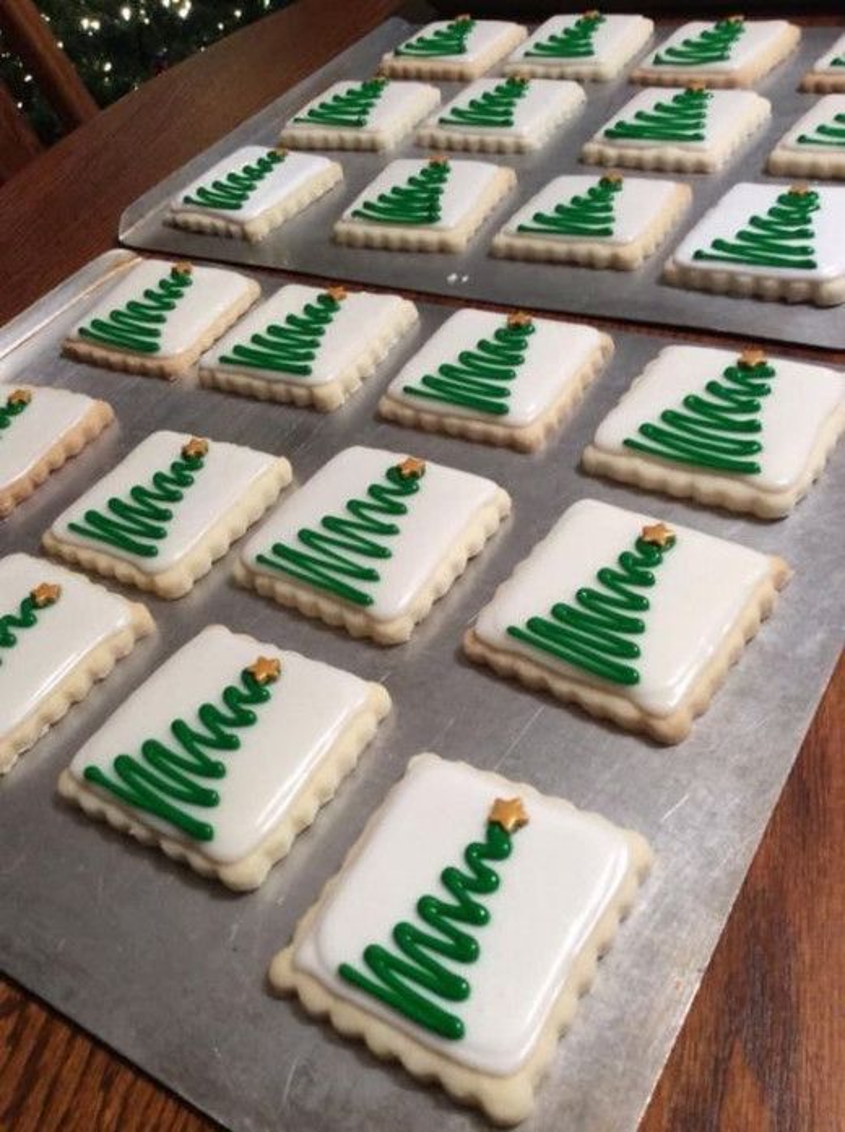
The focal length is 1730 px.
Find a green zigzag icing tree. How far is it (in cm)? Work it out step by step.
Location: (602, 617)
Endpoints: (561, 660), (673, 536)
Size in pixels = sqrt((673 - 561)^2 + (660 - 536)^2) = 167 px
Actual size: about 3.7 cm
Distance = focal length * actual size / size in pixels = 1730 * 3.7 / 167 = 38.3 cm
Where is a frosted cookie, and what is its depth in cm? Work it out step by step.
Location: (465, 929)
Endpoints: (361, 1040), (579, 812)
Size in pixels = sqrt((579 - 361)^2 + (1040 - 812)^2) = 315 px
Actual size: about 6.2 cm
Distance = focal length * actual size / size in pixels = 1730 * 6.2 / 315 = 34.1 cm
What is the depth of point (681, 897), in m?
0.35
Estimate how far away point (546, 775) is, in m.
0.38
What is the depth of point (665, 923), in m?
0.34
